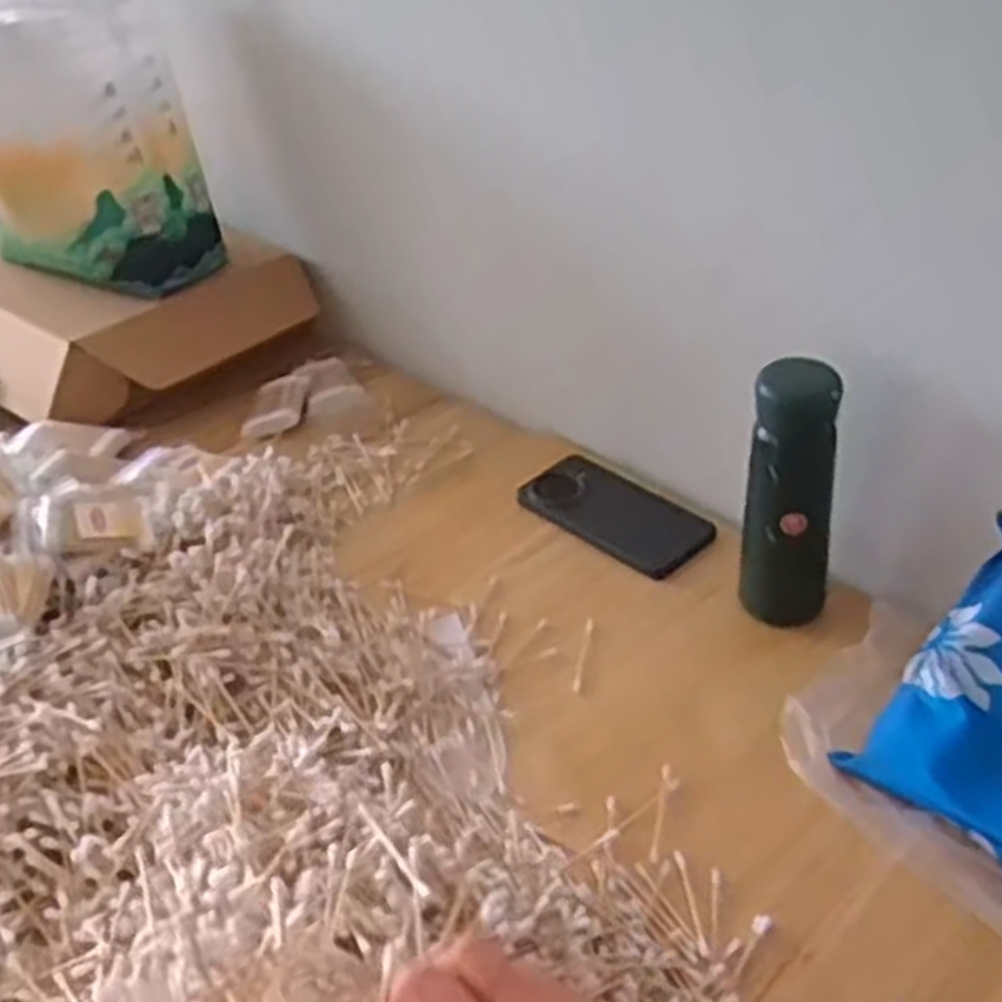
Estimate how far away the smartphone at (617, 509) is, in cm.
82.8
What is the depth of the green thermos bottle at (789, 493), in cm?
69.7
